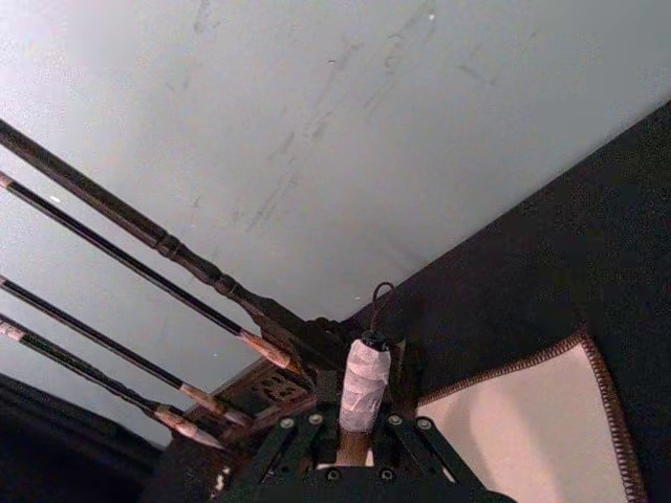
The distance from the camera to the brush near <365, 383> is 0.132 meters.
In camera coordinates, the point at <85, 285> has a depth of 0.603 meters.
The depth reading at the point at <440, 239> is 0.397 meters.
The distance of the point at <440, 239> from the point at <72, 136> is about 0.382 meters.
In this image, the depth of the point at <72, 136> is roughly 0.414 meters.
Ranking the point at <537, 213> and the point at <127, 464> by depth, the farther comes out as the point at <127, 464>.
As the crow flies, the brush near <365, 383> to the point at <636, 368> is 0.141 meters.
